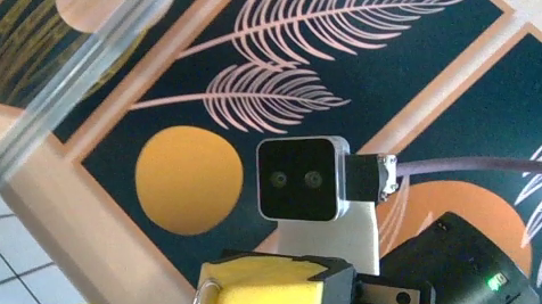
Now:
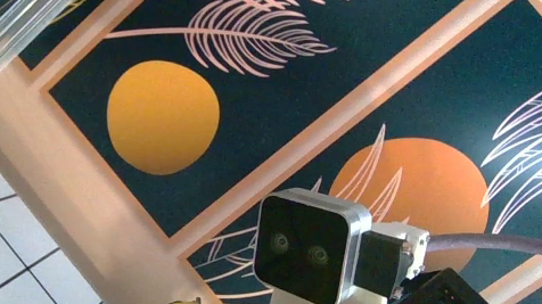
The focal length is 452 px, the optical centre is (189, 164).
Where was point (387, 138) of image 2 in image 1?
[413, 183]
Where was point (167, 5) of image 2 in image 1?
[186, 74]
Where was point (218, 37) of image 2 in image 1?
[235, 99]
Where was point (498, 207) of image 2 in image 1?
[540, 247]
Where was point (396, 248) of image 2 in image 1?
moved
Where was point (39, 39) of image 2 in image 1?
[69, 115]
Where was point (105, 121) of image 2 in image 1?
[134, 186]
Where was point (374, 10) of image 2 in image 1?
[382, 61]
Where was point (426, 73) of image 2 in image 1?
[443, 116]
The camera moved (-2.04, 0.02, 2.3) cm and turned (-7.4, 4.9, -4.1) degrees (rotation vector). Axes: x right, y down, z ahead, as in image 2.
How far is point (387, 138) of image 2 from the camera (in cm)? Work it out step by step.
In image 1: (413, 183)
Lens distortion: small
Corrected for the turn = (413, 183) rotated by (7.4, -4.9, 4.1) degrees = (367, 139)
Parallax in x = 367 − 387 = -20 px
Pixels from centre = 367 − 189 = 178 px
Depth = (focal length × move right − pixels from centre × move ahead) ÷ parallax = (452 × (-2.04) − 178 × 2.3) ÷ (-20) = (-922.08 − 409.4) ÷ (-20) = -1331.48 ÷ (-20) = 66.6 cm
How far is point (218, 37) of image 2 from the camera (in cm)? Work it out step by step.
In image 1: (235, 99)
Lens distortion: small
Corrected for the turn = (235, 99) rotated by (7.4, -4.9, 4.1) degrees = (204, 41)
Parallax in x = 204 − 218 = -14 px
Pixels from centre = 204 − 189 = 15 px
Depth = (focal length × move right − pixels from centre × move ahead) ÷ parallax = (452 × (-2.04) − 15 × 2.3) ÷ (-14) = (-922.08 − 34.5) ÷ (-14) = -956.58 ÷ (-14) = 68.3 cm
